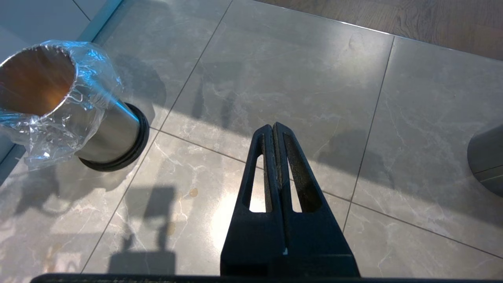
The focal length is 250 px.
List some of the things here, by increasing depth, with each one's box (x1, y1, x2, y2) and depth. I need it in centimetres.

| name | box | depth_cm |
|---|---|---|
| gray cylinder | [0, 46, 140, 164] | 60.8 |
| metal trash can | [467, 125, 503, 197] | 64.7 |
| metal trash can | [0, 41, 149, 171] | 66.2 |

